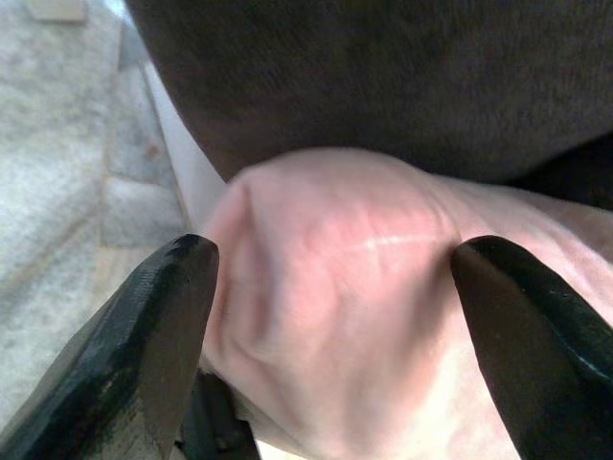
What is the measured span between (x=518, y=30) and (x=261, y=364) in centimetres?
11.2

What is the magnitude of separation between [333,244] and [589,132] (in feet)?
0.482

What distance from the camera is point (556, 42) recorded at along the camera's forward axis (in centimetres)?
11.0

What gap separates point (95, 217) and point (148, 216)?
0.052 metres

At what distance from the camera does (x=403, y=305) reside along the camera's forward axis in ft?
0.319

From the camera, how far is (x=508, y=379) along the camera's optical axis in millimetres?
79

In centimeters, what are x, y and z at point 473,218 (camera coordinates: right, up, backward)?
(5.2, 0.4, -12.5)

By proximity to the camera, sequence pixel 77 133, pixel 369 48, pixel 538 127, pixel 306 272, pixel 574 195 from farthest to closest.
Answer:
pixel 77 133 → pixel 574 195 → pixel 538 127 → pixel 369 48 → pixel 306 272

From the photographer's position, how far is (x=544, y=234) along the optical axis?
0.147 m

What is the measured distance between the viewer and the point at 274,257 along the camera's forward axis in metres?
0.089

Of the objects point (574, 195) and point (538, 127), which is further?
point (574, 195)

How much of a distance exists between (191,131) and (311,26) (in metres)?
0.113

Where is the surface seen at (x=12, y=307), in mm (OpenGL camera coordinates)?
(-286, -75, -367)

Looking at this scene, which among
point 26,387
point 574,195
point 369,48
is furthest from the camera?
point 26,387

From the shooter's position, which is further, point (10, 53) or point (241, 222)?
point (10, 53)

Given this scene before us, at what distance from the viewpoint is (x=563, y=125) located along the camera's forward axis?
0.517 feet

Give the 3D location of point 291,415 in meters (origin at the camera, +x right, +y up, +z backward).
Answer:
(-0.005, -0.052, -0.106)

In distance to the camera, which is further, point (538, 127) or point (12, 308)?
point (12, 308)

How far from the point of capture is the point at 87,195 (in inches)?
15.66

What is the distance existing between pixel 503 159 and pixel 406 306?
0.126 meters

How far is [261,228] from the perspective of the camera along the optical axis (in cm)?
9.2

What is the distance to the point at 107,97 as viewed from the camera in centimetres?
41.8

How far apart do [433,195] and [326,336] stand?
0.049 metres
